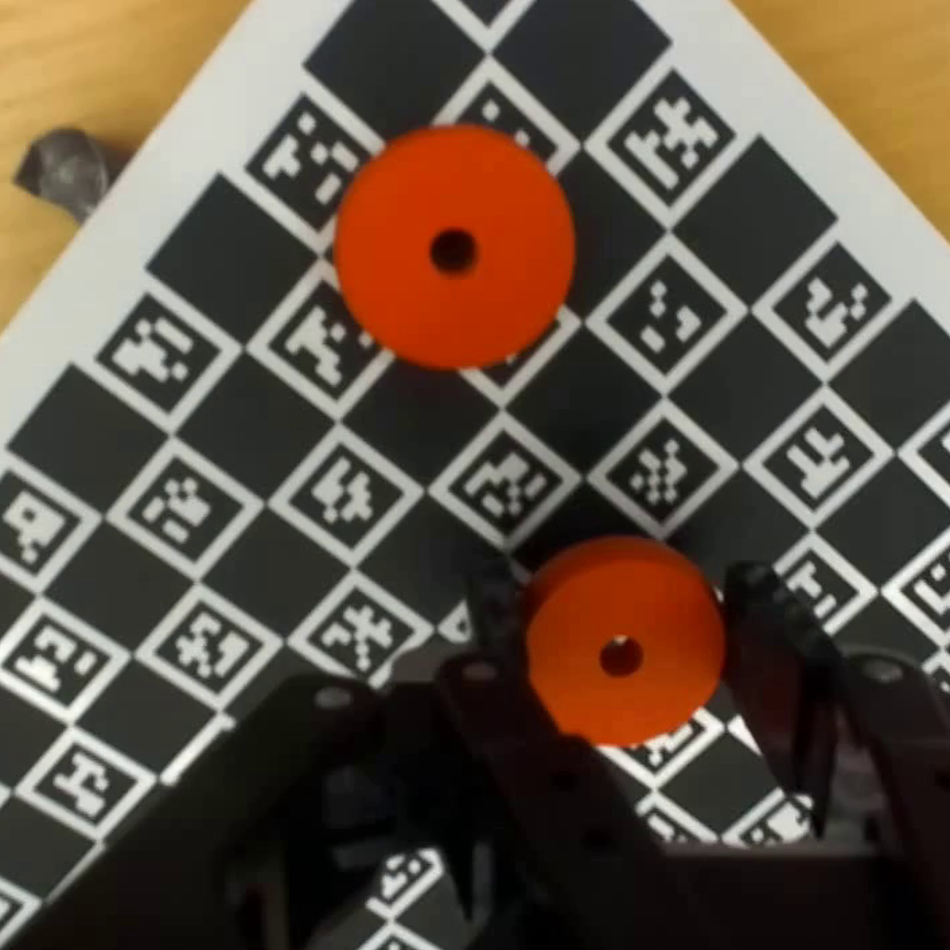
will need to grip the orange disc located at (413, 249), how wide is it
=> 4 cm
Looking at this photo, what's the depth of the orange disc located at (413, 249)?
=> 15 cm
